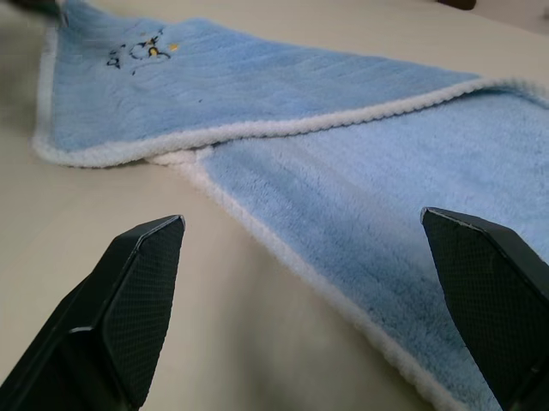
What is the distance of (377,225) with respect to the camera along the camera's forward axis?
16.4 centimetres

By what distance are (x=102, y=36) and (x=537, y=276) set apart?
0.340 metres

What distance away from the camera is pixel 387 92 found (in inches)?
9.89

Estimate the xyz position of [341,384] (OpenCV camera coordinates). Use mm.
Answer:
(25, 63, 118)

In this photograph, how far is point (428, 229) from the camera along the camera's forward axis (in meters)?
0.100

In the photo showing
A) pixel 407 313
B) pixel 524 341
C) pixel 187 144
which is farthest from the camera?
pixel 187 144

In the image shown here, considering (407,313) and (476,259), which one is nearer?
(476,259)

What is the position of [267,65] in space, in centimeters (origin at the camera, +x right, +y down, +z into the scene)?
(-0.2, -11.5, 27.8)

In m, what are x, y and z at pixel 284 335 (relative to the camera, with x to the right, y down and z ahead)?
(0.006, 0.050, 0.130)

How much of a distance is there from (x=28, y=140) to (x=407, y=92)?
0.259 meters

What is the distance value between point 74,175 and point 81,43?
15.9cm

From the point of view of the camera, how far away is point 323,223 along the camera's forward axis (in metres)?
0.164

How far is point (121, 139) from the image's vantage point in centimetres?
19.7

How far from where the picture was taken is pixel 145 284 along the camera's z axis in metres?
0.072

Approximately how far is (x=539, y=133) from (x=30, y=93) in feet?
1.164

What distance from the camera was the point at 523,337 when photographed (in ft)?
0.203

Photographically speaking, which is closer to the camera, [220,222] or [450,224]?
[450,224]

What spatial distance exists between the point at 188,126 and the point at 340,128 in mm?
96

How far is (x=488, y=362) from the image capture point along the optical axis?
0.071 meters

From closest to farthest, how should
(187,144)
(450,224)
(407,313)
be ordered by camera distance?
(450,224), (407,313), (187,144)

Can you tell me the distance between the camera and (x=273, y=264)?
15.0cm

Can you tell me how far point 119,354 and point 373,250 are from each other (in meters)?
0.119

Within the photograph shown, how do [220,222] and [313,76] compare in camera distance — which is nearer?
[220,222]
